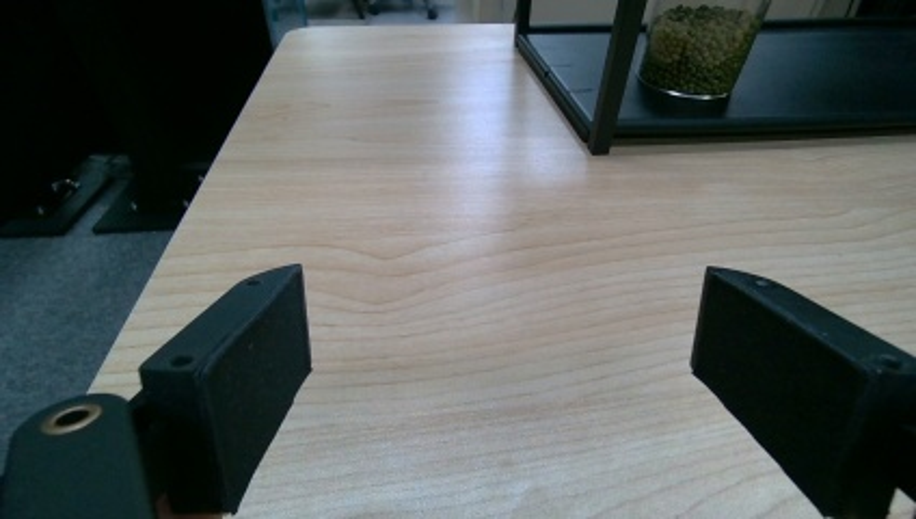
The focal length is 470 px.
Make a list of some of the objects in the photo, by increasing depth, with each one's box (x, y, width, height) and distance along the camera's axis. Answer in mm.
1. glass jar: [637, 0, 132, 99], 284 mm
2. black metal shelf: [516, 6, 400, 148], 332 mm

